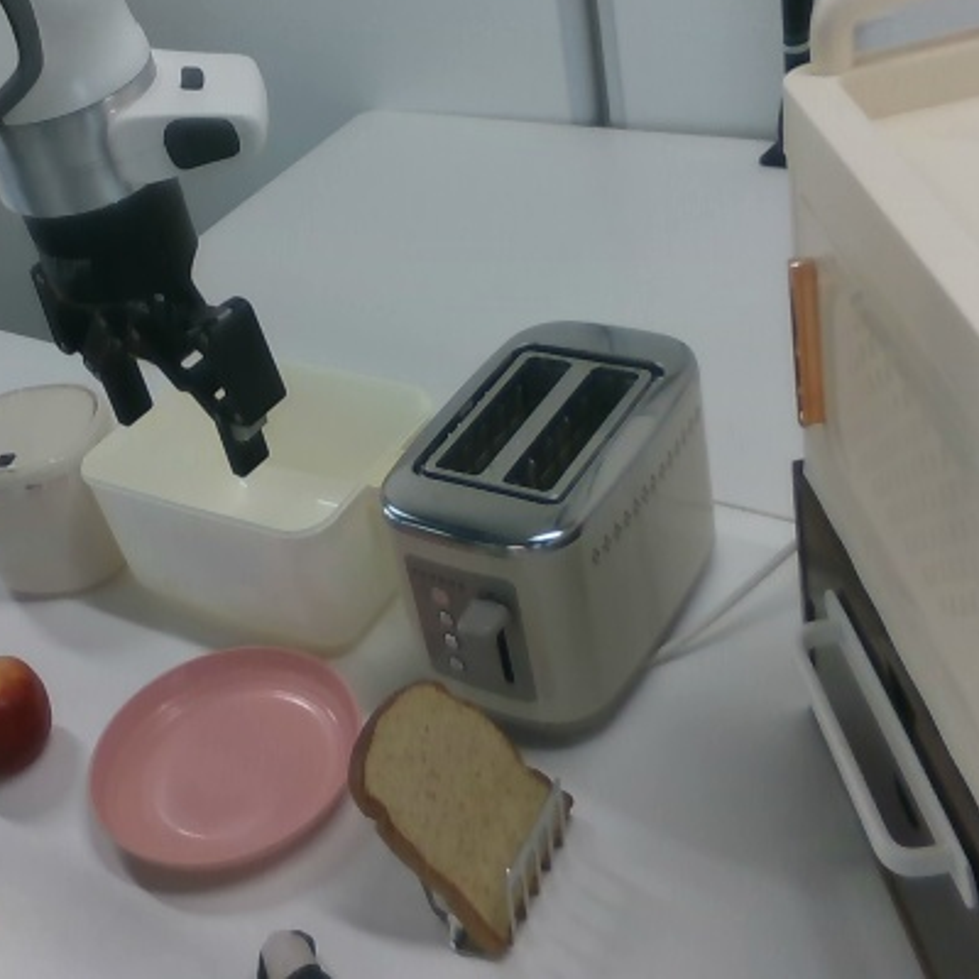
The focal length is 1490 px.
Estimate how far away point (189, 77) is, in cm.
66.2
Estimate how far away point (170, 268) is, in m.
0.694
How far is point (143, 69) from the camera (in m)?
0.646
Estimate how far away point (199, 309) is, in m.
0.704
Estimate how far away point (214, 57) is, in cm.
68.1
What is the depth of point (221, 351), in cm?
68.9
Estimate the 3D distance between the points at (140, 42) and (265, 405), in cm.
18.0
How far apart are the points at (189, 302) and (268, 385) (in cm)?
5.5
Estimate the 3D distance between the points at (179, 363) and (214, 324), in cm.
4.4
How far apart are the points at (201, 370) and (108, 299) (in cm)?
6.2
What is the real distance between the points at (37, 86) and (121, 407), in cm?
23.4
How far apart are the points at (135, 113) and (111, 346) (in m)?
0.167
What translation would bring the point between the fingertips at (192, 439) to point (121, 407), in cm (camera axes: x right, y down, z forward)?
-4.0, -1.7, 1.6
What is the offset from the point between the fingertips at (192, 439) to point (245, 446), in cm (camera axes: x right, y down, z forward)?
3.1, 0.2, -5.1
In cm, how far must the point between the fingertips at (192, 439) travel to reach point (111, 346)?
6.7
